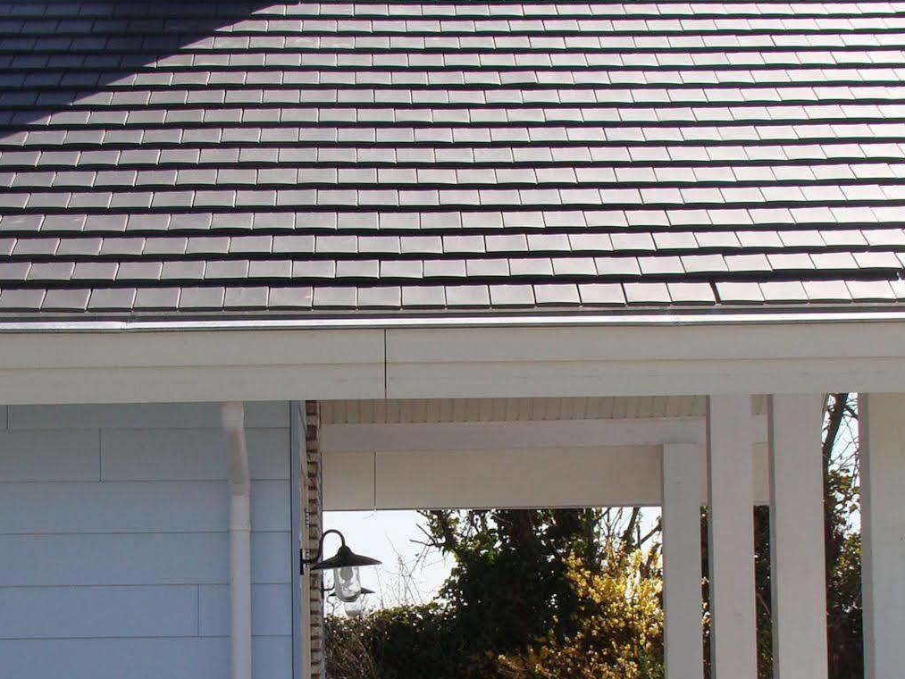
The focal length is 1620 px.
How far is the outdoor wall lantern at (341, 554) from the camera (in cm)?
718.4
